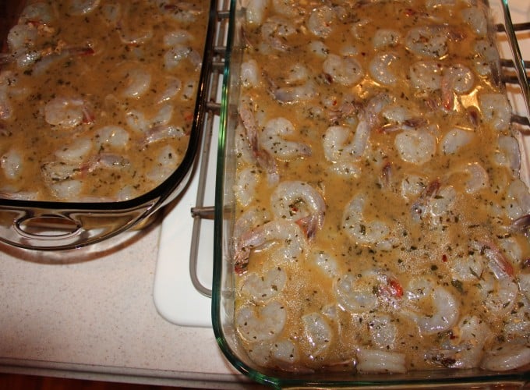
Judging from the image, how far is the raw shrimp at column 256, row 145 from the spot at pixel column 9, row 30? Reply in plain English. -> Approximately 23.7 cm.
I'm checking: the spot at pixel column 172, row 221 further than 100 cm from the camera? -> No
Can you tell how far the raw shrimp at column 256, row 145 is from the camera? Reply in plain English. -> That's 54.8 cm.
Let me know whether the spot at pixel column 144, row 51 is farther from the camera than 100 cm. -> No
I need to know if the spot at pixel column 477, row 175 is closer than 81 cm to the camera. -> Yes
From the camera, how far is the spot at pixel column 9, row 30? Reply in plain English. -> Estimated at 61.6 cm.
